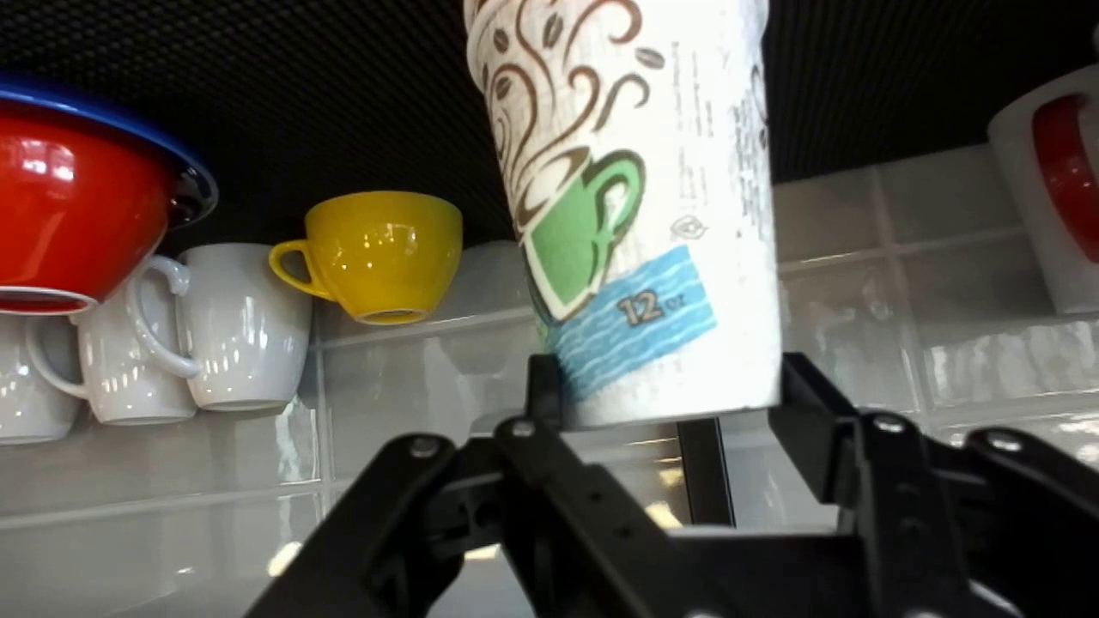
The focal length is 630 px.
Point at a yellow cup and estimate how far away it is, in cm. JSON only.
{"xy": [386, 253], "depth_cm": 35.0}
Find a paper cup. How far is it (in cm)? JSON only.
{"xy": [643, 215], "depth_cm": 14.1}
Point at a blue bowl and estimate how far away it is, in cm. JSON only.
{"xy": [94, 107], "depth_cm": 20.5}
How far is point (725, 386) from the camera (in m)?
0.144
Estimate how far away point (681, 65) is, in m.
0.139
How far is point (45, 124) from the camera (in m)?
0.209
